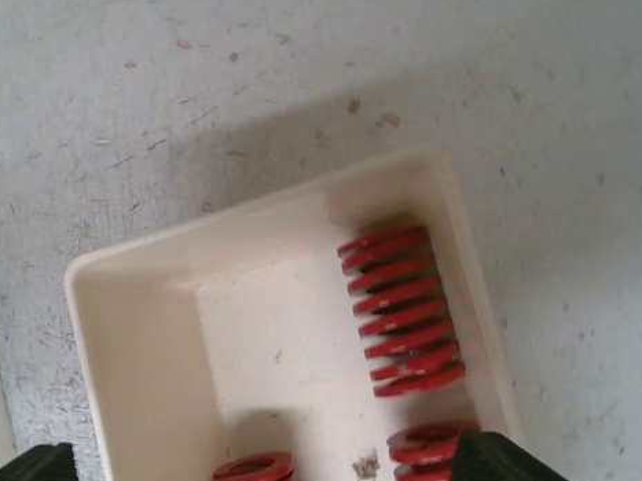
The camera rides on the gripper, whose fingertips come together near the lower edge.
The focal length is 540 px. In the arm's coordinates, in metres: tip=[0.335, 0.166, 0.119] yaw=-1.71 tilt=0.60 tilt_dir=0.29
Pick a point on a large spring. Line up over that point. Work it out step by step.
Large spring: at (424, 450)
Going straight down, the gripper lands at: (338, 389)
Offset right in the picture ≈ 0.029 m
Offset up in the picture ≈ -0.014 m
Picture right, in the arm's axes = (cos(yaw), sin(yaw)) = (cos(-1.71), sin(-1.71)) = (-0.139, -0.990)
Picture up, in the arm's axes = (-sin(yaw), cos(yaw)) = (0.990, -0.139)
Move = offset right × picture right + offset up × picture up = 0.029 × (-0.139, -0.990) + (-0.014) × (0.990, -0.139) = (-0.018, -0.027) m
Goal = tip + move = (0.335, 0.166) + (-0.018, -0.027) = (0.317, 0.139) m
Distance to move = √((-0.018)² + (-0.027)²) = 0.032 m
Lined up already (within 0.02 m)? 0.032 ≥ 0.02, so no
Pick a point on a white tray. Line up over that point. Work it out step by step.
White tray: at (216, 326)
Going straight down, the gripper lands at: (338, 389)
Offset right in the picture ≈ -0.048 m
Offset up in the picture ≈ 0.023 m
Picture right, in the arm's axes = (cos(yaw), sin(yaw)) = (cos(-1.71), sin(-1.71)) = (-0.139, -0.990)
Picture up, in the arm's axes = (-sin(yaw), cos(yaw)) = (0.990, -0.139)
Move = offset right × picture right + offset up × picture up = -0.048 × (-0.139, -0.990) + 0.023 × (0.990, -0.139) = (0.029, 0.044) m
Goal = tip + move = (0.335, 0.166) + (0.029, 0.044) = (0.364, 0.210) m
Distance to move = √(0.029² + 0.044²) = 0.053 m
Lined up already (within 0.02 m)? 0.053 ≥ 0.02, so no
